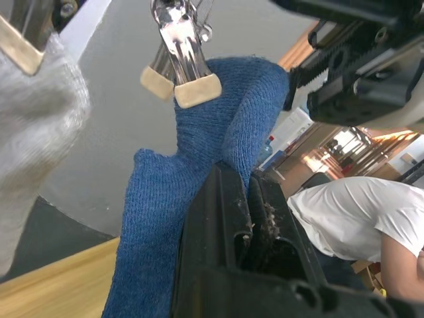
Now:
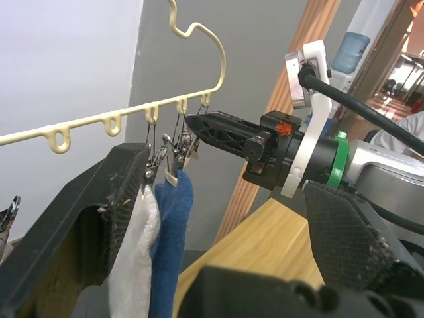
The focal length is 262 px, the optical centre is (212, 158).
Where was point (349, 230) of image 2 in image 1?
on the gripper
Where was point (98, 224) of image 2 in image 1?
on the gripper
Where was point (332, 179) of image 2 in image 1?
hidden
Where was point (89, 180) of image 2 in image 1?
on the gripper
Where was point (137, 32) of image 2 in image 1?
out of view
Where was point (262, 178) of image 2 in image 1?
moved
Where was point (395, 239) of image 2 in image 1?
on the gripper
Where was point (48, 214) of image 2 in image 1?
on the gripper
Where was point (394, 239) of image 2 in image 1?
on the gripper
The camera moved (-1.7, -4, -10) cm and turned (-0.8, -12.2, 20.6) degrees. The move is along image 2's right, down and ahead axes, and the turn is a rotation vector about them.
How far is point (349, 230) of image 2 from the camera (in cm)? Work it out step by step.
In image 1: it moves with the camera, so can't triangulate
Estimated depth ≈ 7.5 cm
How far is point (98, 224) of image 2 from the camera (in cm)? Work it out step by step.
In image 1: it moves with the camera, so can't triangulate
Estimated depth ≈ 6.4 cm
